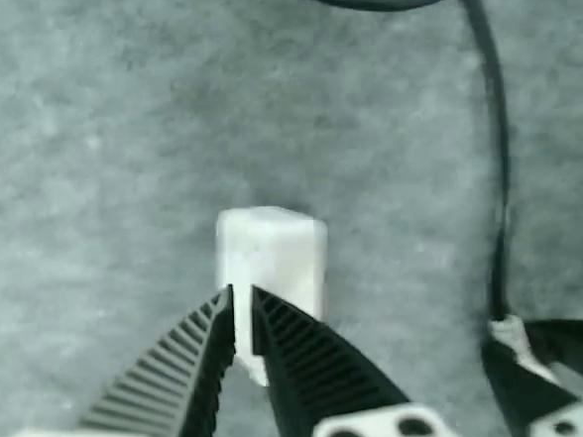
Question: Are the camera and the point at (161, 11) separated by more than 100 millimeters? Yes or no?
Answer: Yes.

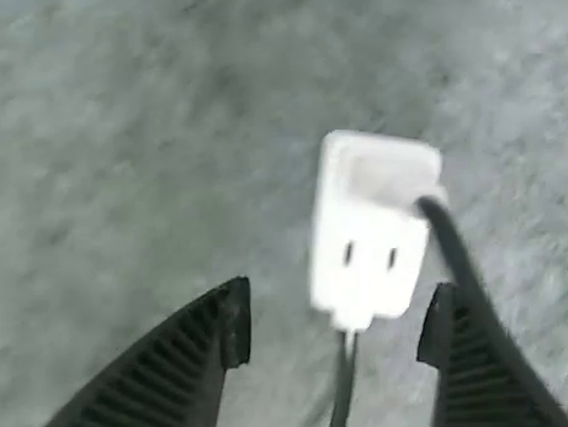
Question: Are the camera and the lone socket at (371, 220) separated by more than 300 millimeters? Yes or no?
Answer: No.

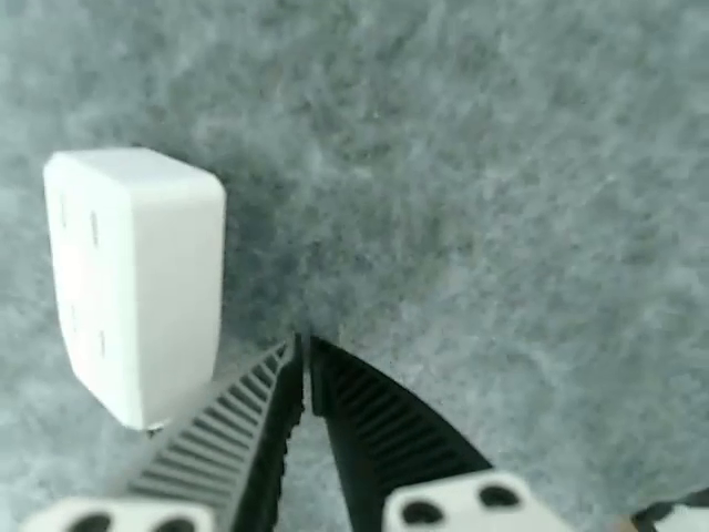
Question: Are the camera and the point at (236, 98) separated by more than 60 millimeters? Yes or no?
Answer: Yes.

